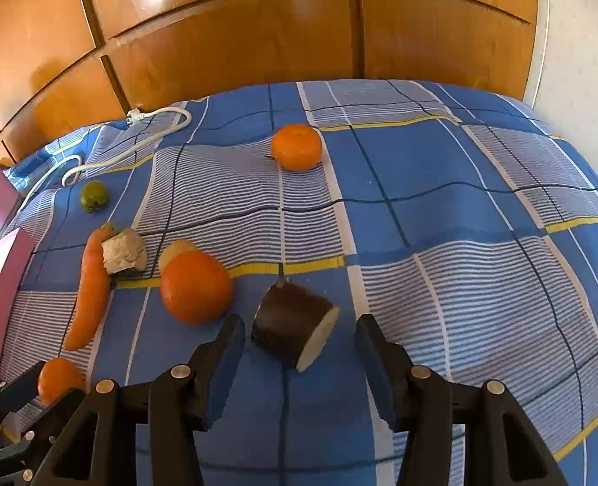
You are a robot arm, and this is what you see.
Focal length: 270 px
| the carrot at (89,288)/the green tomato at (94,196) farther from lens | the green tomato |
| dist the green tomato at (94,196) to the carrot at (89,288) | 125 millimetres |
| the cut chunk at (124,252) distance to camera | 150 millimetres |
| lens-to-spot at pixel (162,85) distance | 332 millimetres |
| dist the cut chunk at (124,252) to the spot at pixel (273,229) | 103 millimetres |
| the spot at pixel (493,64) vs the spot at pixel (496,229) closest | the spot at pixel (496,229) |
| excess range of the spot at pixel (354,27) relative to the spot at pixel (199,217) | 100 millimetres |
